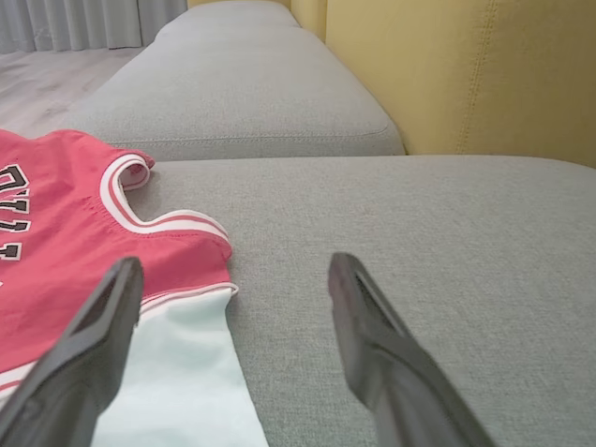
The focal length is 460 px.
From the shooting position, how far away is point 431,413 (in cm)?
7.3

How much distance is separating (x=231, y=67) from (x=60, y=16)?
3.31 metres

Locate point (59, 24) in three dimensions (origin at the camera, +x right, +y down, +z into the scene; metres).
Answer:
(-1.879, -1.582, 3.451)

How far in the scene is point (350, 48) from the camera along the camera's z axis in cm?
119.1

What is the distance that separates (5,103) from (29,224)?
2295 millimetres

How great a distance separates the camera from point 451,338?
253 millimetres

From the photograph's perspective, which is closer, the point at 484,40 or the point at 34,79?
the point at 484,40

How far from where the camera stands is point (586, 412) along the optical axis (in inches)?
8.70

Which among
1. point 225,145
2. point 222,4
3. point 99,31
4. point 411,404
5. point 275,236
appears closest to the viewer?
point 411,404

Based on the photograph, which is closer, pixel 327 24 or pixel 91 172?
pixel 91 172

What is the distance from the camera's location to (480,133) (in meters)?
0.64

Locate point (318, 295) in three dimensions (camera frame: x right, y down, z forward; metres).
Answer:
(0.011, 0.042, 0.274)

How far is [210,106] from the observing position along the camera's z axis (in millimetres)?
720

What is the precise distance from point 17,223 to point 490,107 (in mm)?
558

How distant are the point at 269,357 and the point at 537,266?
19.0cm

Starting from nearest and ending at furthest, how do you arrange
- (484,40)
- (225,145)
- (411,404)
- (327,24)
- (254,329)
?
(411,404) → (254,329) → (484,40) → (225,145) → (327,24)

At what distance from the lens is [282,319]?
255 millimetres

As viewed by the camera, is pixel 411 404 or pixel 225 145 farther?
pixel 225 145

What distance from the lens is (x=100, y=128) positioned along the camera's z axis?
0.67 meters

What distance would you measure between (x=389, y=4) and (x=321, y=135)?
364mm

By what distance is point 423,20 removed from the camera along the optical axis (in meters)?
0.71

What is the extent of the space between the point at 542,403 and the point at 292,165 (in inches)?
11.67

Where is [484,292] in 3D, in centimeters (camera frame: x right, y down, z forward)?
(10.8, 4.1, 28.8)
